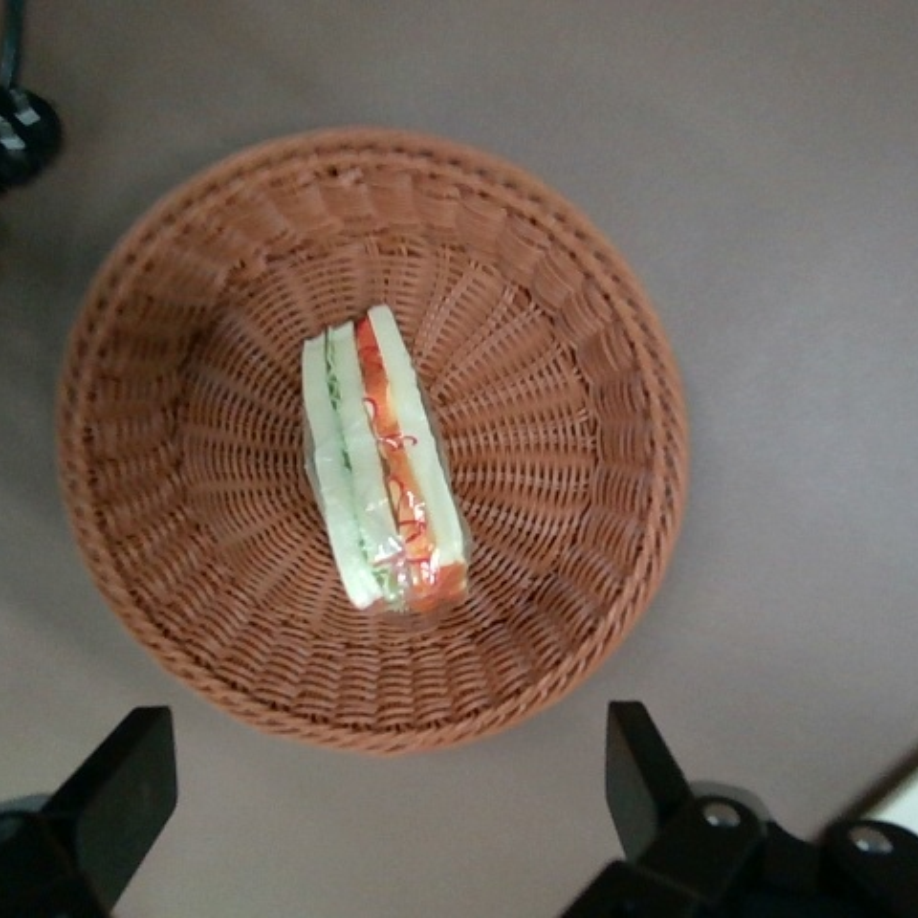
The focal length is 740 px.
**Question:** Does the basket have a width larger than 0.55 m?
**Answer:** no

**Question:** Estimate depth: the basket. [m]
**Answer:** about 0.375 m

